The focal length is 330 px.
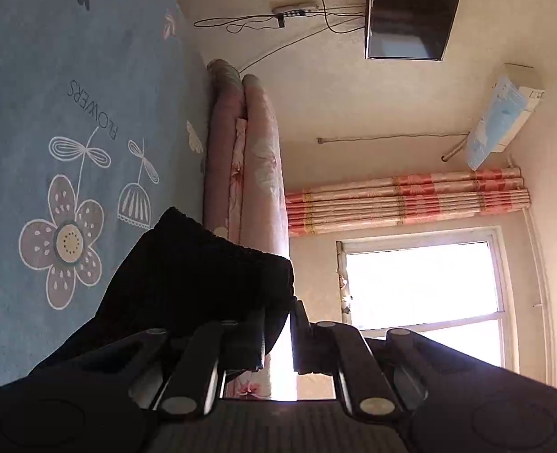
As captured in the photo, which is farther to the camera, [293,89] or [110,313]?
[293,89]

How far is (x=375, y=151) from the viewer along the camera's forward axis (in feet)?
8.123

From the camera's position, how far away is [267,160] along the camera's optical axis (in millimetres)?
1029

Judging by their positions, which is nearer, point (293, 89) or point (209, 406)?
point (209, 406)

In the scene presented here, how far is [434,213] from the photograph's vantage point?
7.716 ft

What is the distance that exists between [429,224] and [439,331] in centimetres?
84.4

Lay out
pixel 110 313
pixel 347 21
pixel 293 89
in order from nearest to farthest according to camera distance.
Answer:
1. pixel 110 313
2. pixel 347 21
3. pixel 293 89

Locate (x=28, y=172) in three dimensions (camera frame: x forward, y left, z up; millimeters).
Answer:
(323, 304, 67)

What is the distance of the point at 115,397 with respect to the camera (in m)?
0.055

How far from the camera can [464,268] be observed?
2459mm

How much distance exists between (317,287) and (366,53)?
161.8cm

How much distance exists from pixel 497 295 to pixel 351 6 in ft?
7.847

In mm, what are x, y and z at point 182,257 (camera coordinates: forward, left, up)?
(164, 48, -15)

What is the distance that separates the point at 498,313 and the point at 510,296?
171 mm

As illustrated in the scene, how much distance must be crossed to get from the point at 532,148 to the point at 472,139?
0.558 metres

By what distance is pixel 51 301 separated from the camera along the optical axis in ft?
1.142

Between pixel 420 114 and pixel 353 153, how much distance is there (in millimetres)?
608

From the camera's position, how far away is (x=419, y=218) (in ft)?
7.757

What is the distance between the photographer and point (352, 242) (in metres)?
2.575

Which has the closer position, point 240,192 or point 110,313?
point 110,313

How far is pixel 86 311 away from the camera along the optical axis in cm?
41.2

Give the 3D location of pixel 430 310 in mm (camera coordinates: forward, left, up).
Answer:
(2399, -1194, -652)

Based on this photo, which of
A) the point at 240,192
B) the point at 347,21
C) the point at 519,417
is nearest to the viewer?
the point at 519,417
